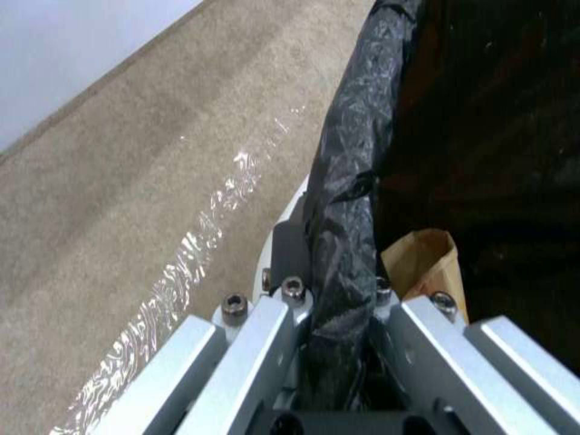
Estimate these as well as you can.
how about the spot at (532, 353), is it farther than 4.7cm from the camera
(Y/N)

Y.

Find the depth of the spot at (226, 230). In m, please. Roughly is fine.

0.43m.

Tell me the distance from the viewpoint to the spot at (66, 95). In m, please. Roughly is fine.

0.42m.

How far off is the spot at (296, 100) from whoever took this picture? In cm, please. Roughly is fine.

55cm.

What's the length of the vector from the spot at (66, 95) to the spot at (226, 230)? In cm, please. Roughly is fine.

27cm.

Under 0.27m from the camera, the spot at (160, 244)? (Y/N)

N.

